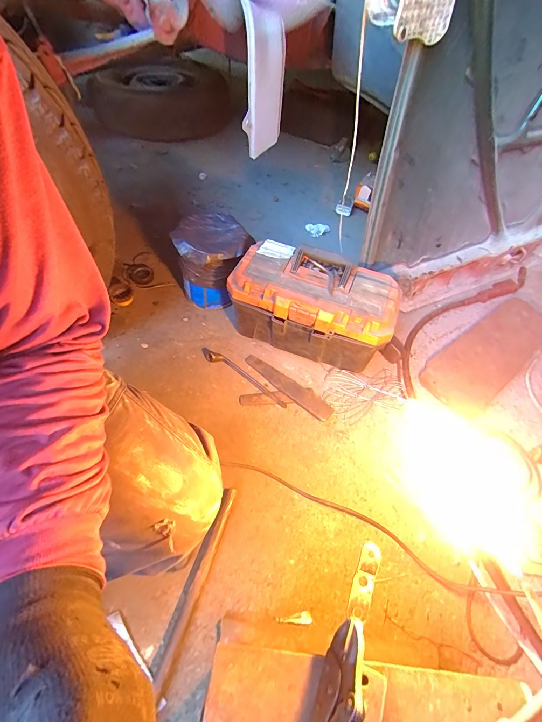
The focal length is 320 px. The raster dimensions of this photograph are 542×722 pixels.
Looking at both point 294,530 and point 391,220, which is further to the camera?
point 391,220

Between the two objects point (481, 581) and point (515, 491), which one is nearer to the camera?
point (481, 581)

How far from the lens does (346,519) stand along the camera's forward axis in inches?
24.66

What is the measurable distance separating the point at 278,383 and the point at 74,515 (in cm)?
59.0

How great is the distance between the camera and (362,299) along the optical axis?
703 millimetres

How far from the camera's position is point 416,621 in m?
0.544

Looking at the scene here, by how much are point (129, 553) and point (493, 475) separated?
2.437 feet

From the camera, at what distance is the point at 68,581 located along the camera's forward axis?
0.199 metres

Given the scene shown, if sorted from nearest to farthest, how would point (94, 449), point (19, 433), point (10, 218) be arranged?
point (10, 218) < point (19, 433) < point (94, 449)

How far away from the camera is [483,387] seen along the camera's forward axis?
30.45 inches

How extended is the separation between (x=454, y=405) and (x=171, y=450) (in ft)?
2.250

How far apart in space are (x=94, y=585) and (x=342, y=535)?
0.508 metres

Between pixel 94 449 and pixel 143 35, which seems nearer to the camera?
pixel 94 449

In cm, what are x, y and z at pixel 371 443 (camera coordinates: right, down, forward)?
(23.0, 18.8, 72.7)

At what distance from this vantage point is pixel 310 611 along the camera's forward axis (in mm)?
541

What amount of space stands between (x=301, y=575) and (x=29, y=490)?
0.510 m

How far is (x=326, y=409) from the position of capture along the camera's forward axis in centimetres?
73.3

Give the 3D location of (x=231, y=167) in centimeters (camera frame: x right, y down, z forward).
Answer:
(-17.3, -84.8, 138.8)

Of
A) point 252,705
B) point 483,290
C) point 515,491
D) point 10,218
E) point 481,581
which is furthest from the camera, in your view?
point 483,290

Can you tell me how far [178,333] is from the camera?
87.1 cm

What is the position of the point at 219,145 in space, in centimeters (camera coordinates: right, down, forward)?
(-25.0, -104.9, 154.3)

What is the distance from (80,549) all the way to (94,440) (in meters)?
0.087

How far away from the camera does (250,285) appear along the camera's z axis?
0.713 m
